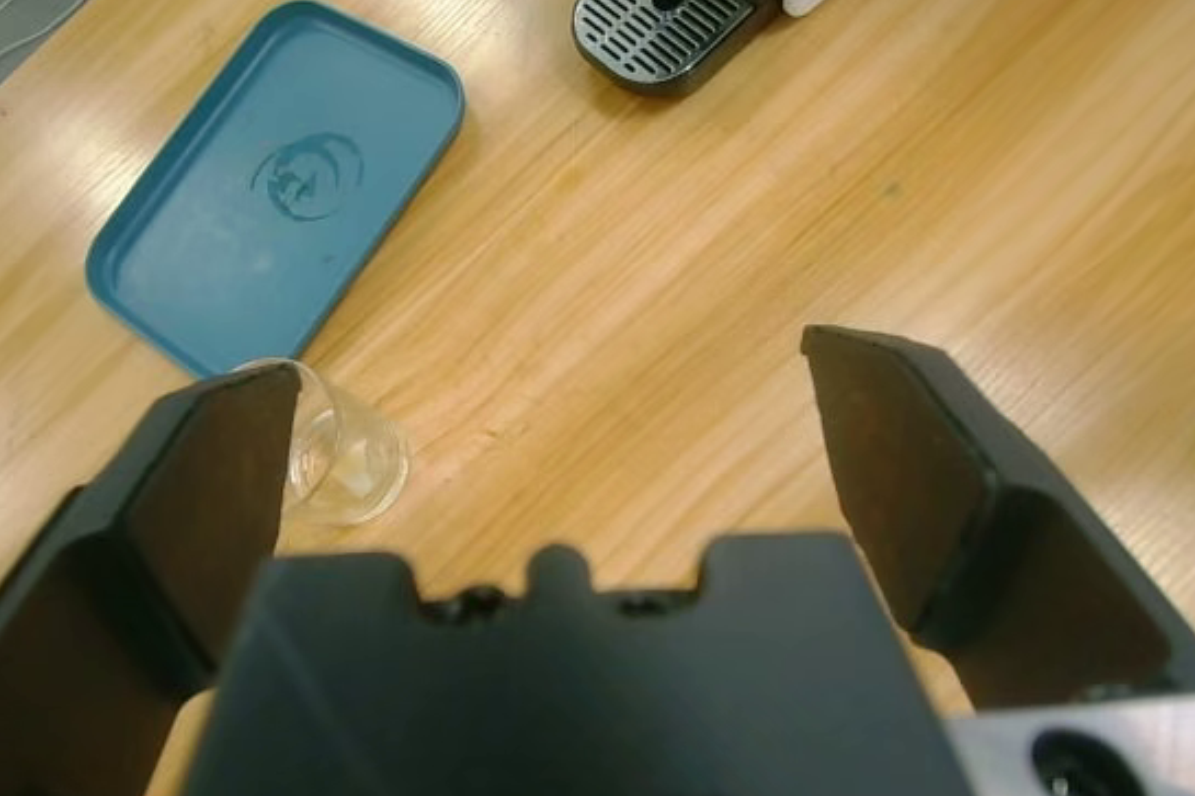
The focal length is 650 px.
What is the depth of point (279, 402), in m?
0.112
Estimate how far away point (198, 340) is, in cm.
39.5
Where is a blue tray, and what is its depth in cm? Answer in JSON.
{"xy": [244, 231], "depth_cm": 40.6}
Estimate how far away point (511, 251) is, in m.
0.370
